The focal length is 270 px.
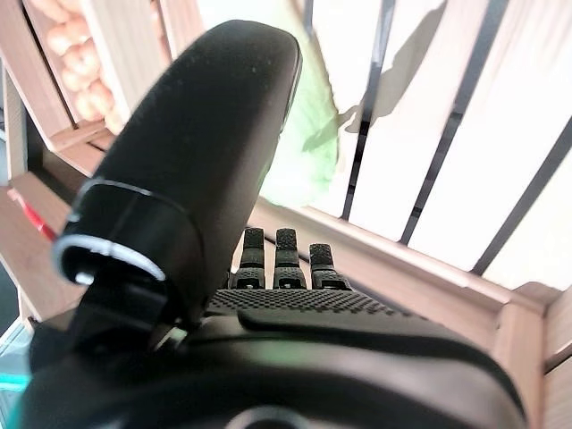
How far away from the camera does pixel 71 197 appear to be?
506 millimetres

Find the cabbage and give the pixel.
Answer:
(308, 152)

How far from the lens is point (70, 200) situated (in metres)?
0.498

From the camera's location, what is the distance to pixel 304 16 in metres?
0.259
